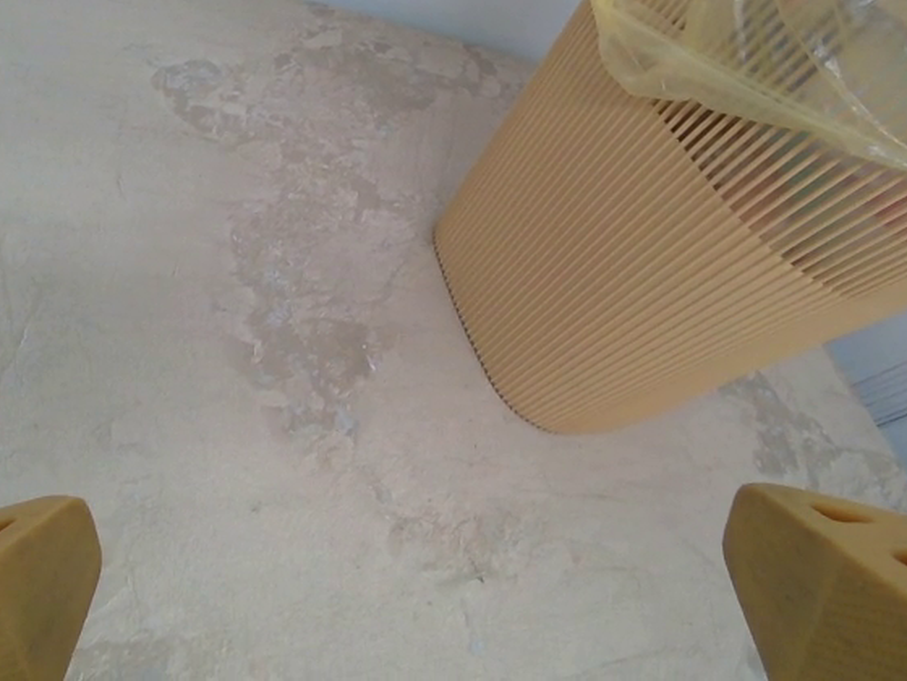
if the hand moves 50 centimeters straight ahead, does it still fall short of the bin at column 642, row 250 Answer: No.
how should the end effector move to reach the translucent yellow bag liner at column 765, row 12, relative to itself
(in centimeters) Reply in plain English. Answer: The fingertips will meet the translucent yellow bag liner at column 765, row 12 after a gripper-frame move of 13.1 centimeters right, 6.2 centimeters up and 18.1 centimeters forward.
Is the bin at column 642, row 250 located at the right of the gripper, in this picture? Answer: Yes.
